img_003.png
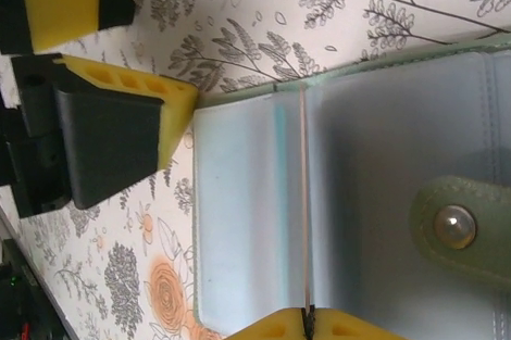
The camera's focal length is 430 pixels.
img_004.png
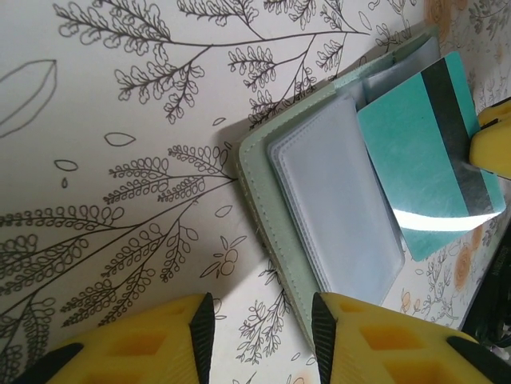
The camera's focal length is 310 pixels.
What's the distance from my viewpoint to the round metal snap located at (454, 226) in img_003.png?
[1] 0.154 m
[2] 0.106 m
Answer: [2] 0.106 m
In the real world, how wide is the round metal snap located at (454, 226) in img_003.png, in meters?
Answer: 0.011 m
